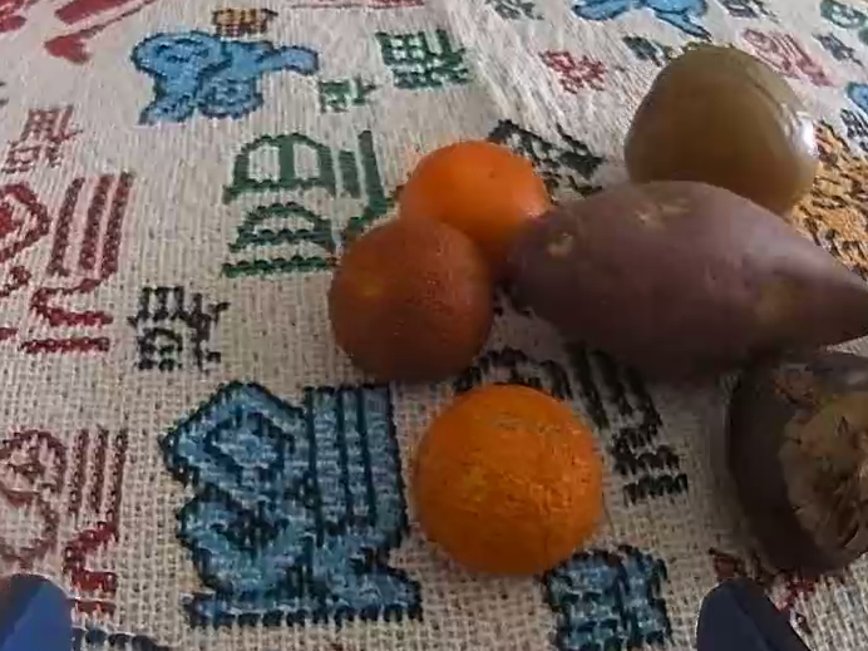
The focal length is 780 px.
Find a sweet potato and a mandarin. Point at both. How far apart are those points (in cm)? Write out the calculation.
Sweet potato: pixel (680, 277), depth ≈ 13.4 cm
Mandarin: pixel (506, 471), depth ≈ 11.9 cm
Offset in the image plane ≈ 4.8 cm
Depth offset = 13.4 − 11.9 = 1.5 cm
Total distance = √(offset in the image plane² + depth offset²) = √(4.8² + 1.5²) = 5.0 cm
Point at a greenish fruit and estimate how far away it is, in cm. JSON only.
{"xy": [721, 119], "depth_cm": 15.8}
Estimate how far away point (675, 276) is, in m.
0.134
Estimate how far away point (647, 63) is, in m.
0.243
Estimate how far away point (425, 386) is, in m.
0.155
